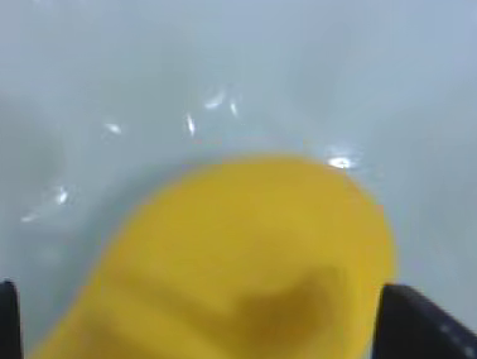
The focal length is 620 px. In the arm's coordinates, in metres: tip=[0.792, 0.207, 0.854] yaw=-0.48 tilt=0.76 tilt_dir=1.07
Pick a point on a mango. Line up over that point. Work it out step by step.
Mango: at (220, 311)
Where the gripper would land: (190, 334)
Error right in the picture: about 0.006 m
Error up in the picture: about 0.005 m
Picture right, in the arm's axes = (cos(yaw), sin(yaw)) = (cos(-0.48), sin(-0.48)) = (0.887, -0.462)
Picture up, in the arm's axes = (-sin(yaw), cos(yaw)) = (0.462, 0.887)
Move = error right * picture right + error up * picture up = 0.006 * (0.887, -0.462) + 0.005 * (0.462, 0.887) = (0.008, 0.002) m
Goal = tip + move = (0.792, 0.207) + (0.008, 0.002) = (0.800, 0.209) m
Length of the move = sqrt(0.008^2 + 0.002^2) = 0.008 m
Lined up to begin with (within 0.02 m)? 0.008 < 0.02, so yes
